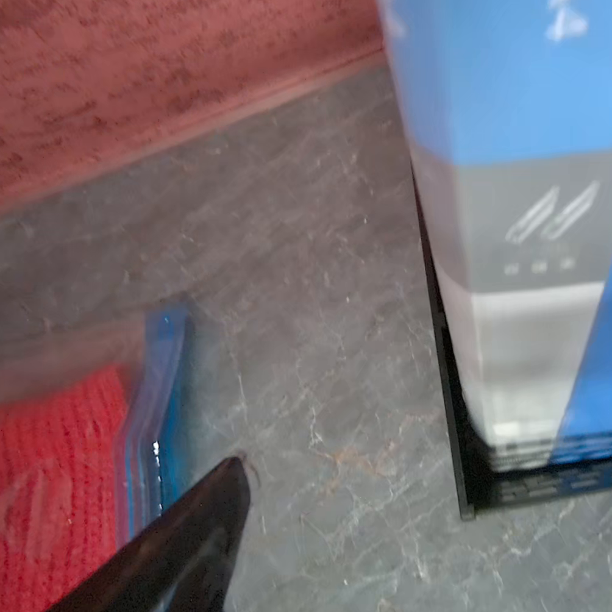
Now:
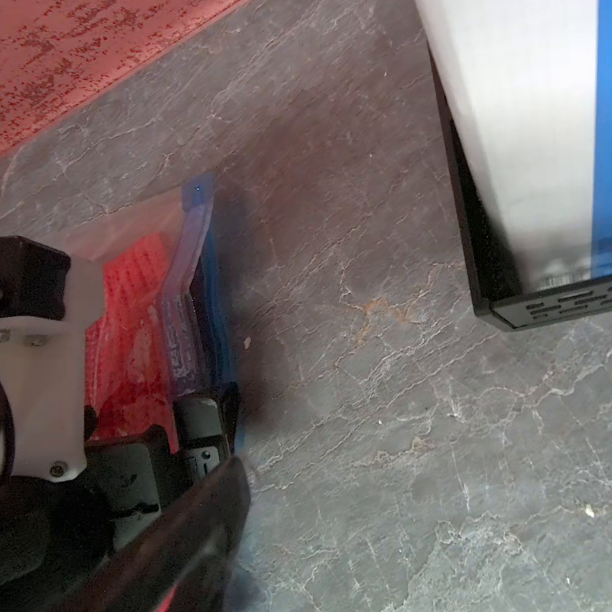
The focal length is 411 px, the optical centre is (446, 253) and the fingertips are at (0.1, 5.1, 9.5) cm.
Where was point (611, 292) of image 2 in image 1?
[571, 476]
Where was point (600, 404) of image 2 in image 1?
[553, 565]
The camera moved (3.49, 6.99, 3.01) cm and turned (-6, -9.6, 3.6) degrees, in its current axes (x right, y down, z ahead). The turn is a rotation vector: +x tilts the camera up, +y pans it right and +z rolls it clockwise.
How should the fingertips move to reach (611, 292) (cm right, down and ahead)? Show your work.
In image 1: (571, 476)
Lens distortion: small, but non-square pixels can throw off triangulation
Depth by eye ≈ 18.5 cm
Right of the camera ≈ 7.4 cm
Down from the camera ≈ 1.6 cm
Offset = (right, down, depth) − fingertips = (7.4, 1.6, 18.5) − (0.1, 5.1, 9.5) = (7.3, -3.5, 9.0) cm
Between the fingers? no
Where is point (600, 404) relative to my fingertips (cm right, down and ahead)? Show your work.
In image 1: (553, 565)
Lens distortion: small, but non-square pixels can throw off triangulation
Depth by eye ≈ 22.3 cm
Right of the camera ≈ 8.4 cm
Down from the camera ≈ 7.6 cm
Offset = (right, down, depth) − fingertips = (8.4, 7.6, 22.3) − (0.1, 5.1, 9.5) = (8.3, 2.5, 12.8) cm
Between the fingers? no
